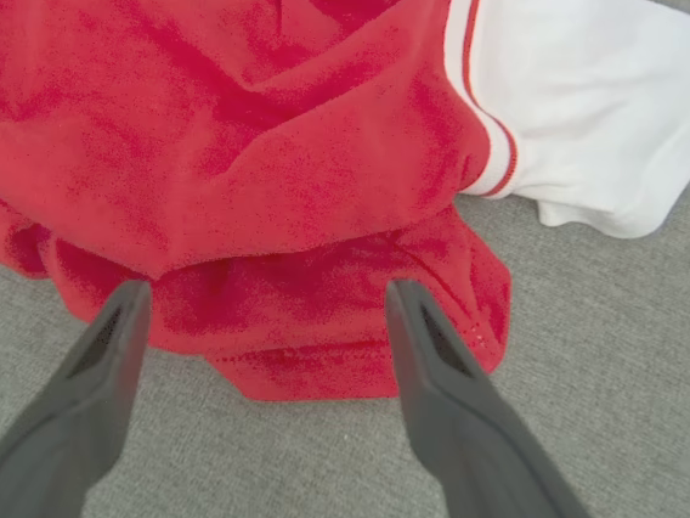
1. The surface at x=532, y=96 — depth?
The depth is 0.207 m.
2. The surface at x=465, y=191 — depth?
The depth is 0.185 m.
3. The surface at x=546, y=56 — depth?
The depth is 0.218 m.
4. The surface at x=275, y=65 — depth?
The depth is 0.169 m.
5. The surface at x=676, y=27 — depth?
The depth is 0.224 m.
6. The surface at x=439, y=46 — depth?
The depth is 0.189 m.
